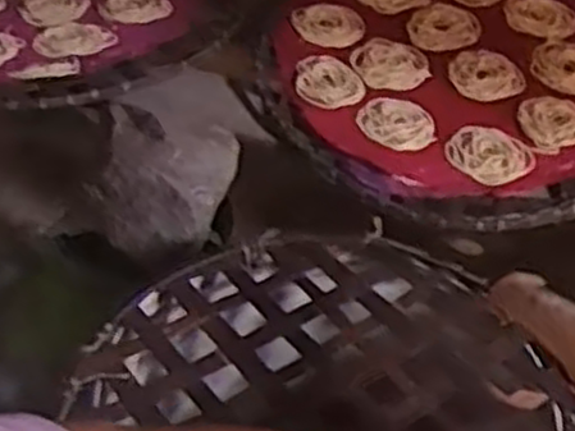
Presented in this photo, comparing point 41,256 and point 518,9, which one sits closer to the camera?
point 41,256

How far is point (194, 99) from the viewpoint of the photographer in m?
0.951

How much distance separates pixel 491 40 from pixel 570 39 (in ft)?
0.272

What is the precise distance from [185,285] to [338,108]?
0.300 m

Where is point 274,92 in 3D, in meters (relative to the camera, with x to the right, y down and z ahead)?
(-0.012, -0.120, 0.951)

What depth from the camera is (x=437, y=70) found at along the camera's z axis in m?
0.981

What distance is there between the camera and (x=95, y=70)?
34.73 inches

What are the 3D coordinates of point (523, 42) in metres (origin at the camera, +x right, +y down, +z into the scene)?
(0.244, -0.179, 1.002)

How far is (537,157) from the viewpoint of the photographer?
896mm

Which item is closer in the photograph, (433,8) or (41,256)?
(41,256)

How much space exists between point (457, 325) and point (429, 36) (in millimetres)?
406

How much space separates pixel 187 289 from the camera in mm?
710

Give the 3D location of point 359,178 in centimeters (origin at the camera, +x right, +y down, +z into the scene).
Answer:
(6.5, -3.4, 88.1)

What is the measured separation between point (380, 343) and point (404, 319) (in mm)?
27

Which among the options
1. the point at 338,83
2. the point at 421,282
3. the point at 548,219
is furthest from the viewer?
the point at 338,83

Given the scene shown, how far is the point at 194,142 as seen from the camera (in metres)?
0.812

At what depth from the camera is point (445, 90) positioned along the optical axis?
968 mm

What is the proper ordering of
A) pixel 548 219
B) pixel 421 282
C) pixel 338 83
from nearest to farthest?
pixel 421 282
pixel 548 219
pixel 338 83

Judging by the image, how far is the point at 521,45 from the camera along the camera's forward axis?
3.277 ft

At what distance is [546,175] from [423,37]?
20.9 cm

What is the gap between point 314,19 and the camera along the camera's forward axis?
39.43 inches

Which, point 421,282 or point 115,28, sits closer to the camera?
point 421,282

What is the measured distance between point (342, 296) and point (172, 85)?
334 millimetres
